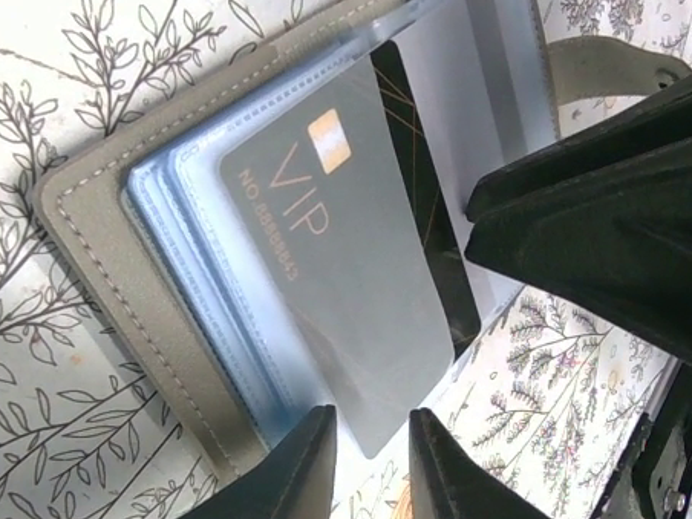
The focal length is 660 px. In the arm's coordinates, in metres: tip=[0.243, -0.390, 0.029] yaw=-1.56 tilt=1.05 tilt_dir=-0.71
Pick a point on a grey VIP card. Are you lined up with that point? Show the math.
Grey VIP card: pixel (342, 250)
Going straight down, the gripper lands at: (347, 407)
Error right in the picture ≈ -0.004 m
Error up in the picture ≈ 0.037 m
Picture right, in the arm's axes = (cos(yaw), sin(yaw)) = (cos(-1.56), sin(-1.56)) = (0.011, -1.000)
Picture up, in the arm's axes = (-sin(yaw), cos(yaw)) = (1.000, 0.011)
Move = error right × picture right + error up × picture up = -0.004 × (0.011, -1.000) + 0.037 × (1.000, 0.011) = (0.037, 0.004) m
New position = tip + move = (0.243, -0.390) + (0.037, 0.004) = (0.280, -0.386) m
Distance to move = √(0.037² + 0.004²) = 0.037 m
Lined up (within 0.02 m)? 0.037 ≥ 0.02, so no
